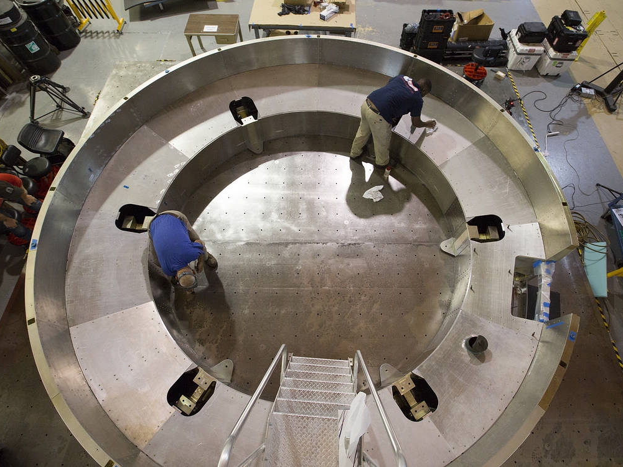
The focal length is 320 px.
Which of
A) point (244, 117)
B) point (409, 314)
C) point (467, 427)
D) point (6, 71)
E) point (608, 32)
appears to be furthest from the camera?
point (608, 32)

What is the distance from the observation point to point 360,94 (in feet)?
17.7

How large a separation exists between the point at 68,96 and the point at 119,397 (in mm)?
6270

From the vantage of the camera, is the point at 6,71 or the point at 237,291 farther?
the point at 6,71

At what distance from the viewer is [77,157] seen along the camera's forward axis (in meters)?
4.02

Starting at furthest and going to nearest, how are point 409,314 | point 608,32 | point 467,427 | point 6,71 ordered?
point 608,32 → point 6,71 → point 409,314 → point 467,427

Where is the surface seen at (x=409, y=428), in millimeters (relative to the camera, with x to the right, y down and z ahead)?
(977, 1950, 3217)

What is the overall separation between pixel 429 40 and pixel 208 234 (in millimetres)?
5753

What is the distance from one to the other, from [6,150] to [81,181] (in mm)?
1791

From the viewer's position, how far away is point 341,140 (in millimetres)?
5784

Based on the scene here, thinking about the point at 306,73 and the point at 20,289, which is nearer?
the point at 20,289

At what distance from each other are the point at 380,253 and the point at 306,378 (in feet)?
7.39

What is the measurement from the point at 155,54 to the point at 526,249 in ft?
26.8

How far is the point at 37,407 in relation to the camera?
379 cm

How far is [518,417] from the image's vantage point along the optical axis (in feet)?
10.4

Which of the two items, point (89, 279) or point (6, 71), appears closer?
point (89, 279)

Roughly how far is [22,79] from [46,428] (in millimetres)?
6915

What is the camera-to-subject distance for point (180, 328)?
13.9ft

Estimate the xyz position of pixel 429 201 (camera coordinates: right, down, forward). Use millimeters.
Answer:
(1911, -513, 5203)

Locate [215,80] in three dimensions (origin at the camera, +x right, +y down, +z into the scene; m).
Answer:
(-1.63, -2.61, 5.44)

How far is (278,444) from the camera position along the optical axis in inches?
95.1

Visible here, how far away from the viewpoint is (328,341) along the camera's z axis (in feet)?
13.9

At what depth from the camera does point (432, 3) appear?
8327 millimetres
